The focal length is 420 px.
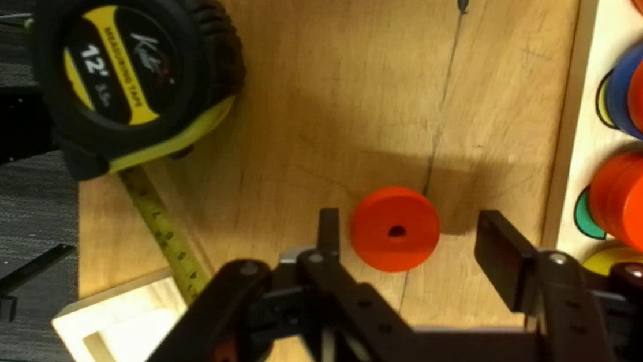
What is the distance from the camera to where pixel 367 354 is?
3.18 inches

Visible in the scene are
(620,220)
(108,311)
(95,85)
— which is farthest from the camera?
(108,311)

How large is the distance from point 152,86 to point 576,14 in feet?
0.514

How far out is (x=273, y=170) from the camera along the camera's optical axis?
174mm

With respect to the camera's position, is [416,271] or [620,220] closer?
[620,220]

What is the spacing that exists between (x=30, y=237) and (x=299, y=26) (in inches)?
44.03

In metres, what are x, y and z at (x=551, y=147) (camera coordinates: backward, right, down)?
(-0.173, 0.096, -0.014)

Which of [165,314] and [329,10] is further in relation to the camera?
[165,314]

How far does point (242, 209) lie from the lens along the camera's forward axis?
17.8 centimetres

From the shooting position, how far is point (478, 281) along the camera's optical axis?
0.190 metres

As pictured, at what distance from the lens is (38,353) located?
42.72 inches

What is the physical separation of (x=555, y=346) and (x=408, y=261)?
9.2cm

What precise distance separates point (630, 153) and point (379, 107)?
0.326 feet

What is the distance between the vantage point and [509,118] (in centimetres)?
16.9

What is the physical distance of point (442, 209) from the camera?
0.180m

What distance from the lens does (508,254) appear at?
13.9 cm

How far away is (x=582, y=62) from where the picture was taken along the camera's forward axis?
0.158 m

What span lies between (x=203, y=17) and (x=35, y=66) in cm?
5.3

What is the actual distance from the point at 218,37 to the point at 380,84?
0.215 ft

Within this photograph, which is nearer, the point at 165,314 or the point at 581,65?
the point at 581,65

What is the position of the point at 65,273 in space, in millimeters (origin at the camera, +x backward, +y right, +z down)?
(-1032, -611, 222)

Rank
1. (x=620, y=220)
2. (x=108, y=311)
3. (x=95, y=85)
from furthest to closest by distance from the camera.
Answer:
1. (x=108, y=311)
2. (x=620, y=220)
3. (x=95, y=85)

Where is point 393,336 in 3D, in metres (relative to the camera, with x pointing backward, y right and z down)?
(-0.084, 0.014, 0.031)
